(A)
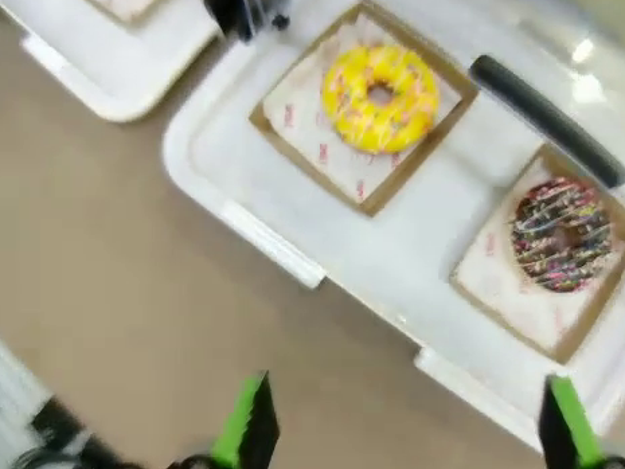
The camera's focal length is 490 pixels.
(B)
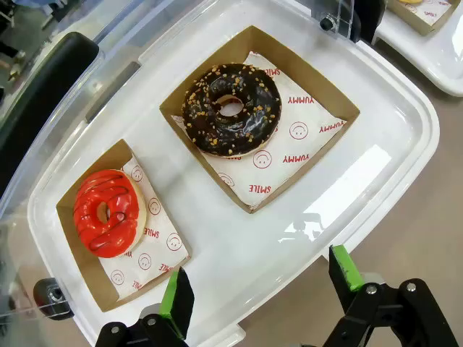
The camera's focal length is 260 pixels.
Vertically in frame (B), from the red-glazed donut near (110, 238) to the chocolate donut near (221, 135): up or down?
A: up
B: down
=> A
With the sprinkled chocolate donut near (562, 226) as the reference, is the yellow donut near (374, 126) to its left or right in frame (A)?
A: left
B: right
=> A
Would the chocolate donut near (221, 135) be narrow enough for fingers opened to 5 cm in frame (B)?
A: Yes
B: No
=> B
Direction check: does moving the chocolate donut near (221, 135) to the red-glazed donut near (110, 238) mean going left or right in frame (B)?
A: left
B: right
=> A
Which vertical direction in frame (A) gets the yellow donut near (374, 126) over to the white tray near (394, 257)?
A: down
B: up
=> A
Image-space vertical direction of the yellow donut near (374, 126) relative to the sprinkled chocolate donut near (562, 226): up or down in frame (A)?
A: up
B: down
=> A
